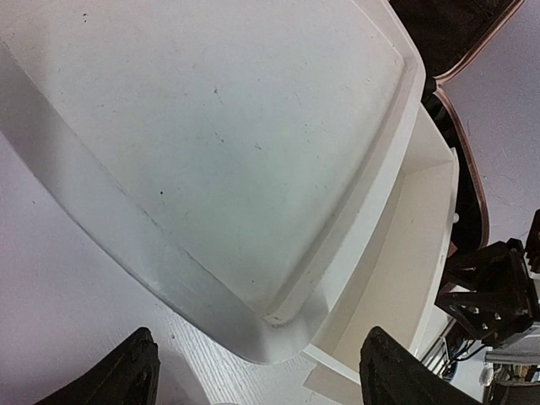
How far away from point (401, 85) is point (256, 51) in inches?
4.97

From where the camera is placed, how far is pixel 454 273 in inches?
9.38

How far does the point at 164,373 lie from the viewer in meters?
0.279

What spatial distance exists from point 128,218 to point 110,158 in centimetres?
2.7

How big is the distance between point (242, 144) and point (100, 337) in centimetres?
28.2

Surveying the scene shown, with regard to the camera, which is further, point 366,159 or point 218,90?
point 366,159

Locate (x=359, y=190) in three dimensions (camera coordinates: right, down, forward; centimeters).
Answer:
(4.6, -0.4, 13.3)

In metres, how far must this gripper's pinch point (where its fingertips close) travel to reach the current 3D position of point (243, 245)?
0.038

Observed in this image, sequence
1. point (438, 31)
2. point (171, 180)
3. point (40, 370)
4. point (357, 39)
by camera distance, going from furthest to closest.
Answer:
point (438, 31), point (40, 370), point (357, 39), point (171, 180)

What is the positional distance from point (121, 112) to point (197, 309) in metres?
0.069

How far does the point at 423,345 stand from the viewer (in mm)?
514

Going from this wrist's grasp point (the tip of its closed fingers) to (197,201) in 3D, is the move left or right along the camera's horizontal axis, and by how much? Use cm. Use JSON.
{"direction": "left", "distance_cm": 2.2}

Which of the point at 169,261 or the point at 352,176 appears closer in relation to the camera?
the point at 169,261

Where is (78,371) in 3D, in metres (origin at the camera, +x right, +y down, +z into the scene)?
(-0.202, 0.190, 0.232)

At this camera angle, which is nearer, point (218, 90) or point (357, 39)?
point (218, 90)

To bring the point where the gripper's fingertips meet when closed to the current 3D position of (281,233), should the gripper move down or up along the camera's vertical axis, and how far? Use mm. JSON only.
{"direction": "up", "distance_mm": 39}

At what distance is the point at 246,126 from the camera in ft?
0.375

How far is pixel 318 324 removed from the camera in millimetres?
101

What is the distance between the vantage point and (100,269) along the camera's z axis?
275 millimetres

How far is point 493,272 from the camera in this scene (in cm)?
21.5

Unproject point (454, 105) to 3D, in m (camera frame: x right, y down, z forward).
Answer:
(0.525, -0.256, 0.644)

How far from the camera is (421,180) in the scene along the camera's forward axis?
0.911ft

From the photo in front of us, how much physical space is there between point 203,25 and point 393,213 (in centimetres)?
24.7

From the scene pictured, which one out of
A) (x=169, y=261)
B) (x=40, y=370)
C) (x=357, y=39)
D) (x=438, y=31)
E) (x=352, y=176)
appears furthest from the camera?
(x=438, y=31)

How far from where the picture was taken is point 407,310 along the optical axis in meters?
0.193

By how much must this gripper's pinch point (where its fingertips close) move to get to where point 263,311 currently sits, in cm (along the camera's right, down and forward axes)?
(0.1, -1.1, 0.7)
